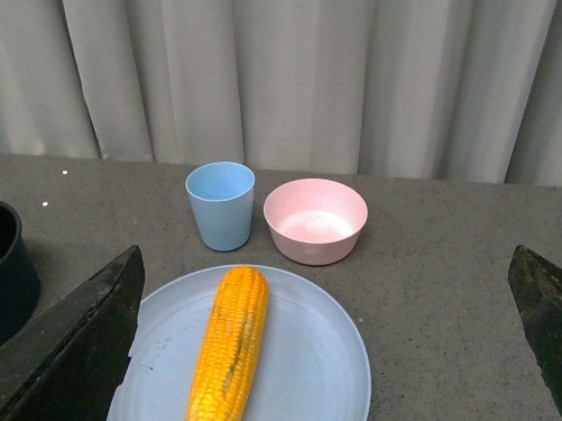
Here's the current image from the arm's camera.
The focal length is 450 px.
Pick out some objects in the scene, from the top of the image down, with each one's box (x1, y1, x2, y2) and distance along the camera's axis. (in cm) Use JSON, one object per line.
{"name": "blue cup", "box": [186, 162, 255, 251], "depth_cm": 53.9}
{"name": "pink bowl", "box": [264, 179, 368, 265], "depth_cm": 55.7}
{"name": "yellow corn cob", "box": [186, 266, 269, 421], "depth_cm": 34.8}
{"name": "light blue plate", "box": [108, 266, 371, 421], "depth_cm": 38.6}

